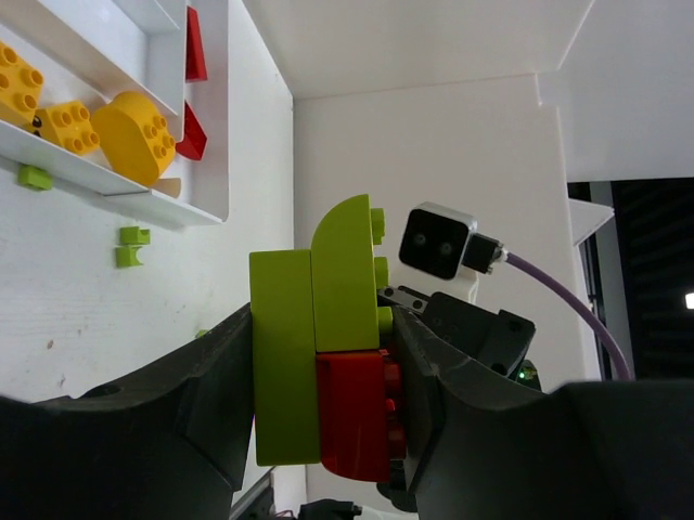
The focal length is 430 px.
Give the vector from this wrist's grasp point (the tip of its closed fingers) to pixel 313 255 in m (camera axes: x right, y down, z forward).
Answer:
(-0.005, -0.020, -0.017)

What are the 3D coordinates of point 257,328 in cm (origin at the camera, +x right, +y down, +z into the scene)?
(-2.7, 1.9, 12.7)

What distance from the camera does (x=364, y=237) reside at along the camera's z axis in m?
0.133

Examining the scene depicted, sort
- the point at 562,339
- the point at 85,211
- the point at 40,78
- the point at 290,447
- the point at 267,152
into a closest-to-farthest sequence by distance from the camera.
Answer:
the point at 290,447 → the point at 40,78 → the point at 85,211 → the point at 267,152 → the point at 562,339

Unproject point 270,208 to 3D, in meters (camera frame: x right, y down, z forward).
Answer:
(-0.131, -0.096, 0.709)

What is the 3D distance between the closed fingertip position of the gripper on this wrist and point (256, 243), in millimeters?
507

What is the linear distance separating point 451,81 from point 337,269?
34.08 inches

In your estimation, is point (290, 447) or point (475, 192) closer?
point (290, 447)

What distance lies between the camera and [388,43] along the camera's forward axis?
75.3cm

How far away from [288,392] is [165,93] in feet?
1.094

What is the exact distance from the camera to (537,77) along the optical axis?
0.865 meters

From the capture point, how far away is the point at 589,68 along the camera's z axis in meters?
0.893

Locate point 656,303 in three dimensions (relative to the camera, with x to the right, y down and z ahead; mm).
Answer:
(2183, 269, 2978)

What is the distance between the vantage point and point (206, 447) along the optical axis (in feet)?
0.275

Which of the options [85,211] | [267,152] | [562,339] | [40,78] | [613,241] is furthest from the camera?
[613,241]

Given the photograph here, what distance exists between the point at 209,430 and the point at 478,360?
178mm

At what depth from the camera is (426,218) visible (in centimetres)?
27.8

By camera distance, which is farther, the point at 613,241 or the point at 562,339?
the point at 613,241

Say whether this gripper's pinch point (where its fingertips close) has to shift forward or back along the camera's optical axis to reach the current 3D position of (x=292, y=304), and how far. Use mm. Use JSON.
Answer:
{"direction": "back", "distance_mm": 20}

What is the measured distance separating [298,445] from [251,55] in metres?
0.662

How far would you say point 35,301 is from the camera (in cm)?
25.6

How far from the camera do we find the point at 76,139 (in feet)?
0.861

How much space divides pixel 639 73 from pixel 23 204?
1.137 metres

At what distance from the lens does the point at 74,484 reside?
0.049m

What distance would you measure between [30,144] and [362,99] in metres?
0.772

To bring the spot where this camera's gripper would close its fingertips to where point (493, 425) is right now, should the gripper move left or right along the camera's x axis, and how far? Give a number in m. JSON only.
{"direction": "right", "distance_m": 0.023}

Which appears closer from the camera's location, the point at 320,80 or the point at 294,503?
the point at 294,503
